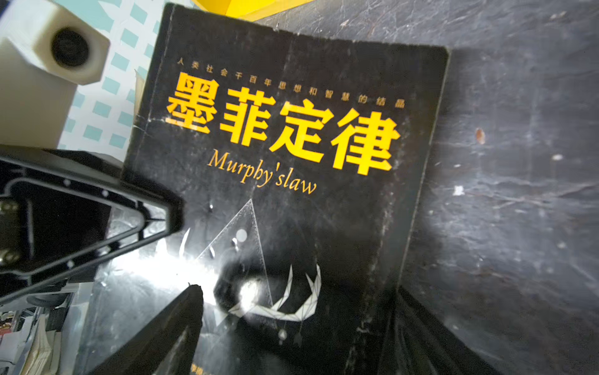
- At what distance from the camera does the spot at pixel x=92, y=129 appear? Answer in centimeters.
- 52.6 centimeters
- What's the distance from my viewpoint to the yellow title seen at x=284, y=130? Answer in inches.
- 4.3 inches
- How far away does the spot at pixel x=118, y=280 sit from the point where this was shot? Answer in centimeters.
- 12.4 centimeters
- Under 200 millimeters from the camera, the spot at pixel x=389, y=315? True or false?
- true
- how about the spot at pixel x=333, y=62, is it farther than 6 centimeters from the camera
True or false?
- true
